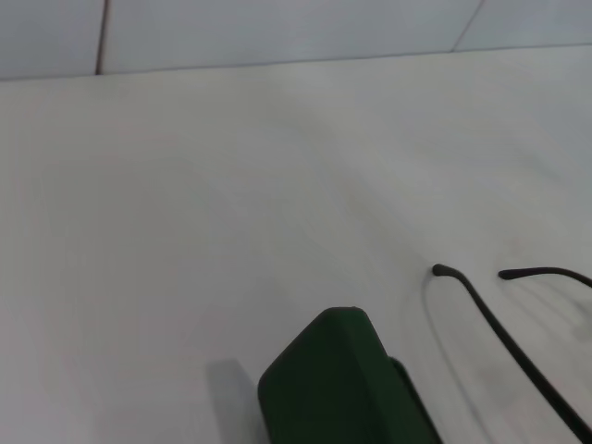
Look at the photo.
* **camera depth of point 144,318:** 290 millimeters
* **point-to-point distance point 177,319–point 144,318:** 16 millimeters
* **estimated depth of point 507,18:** 602 millimeters
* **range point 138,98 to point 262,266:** 159 millimeters
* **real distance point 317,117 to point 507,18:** 295 millimeters
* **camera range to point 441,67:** 548 millimeters
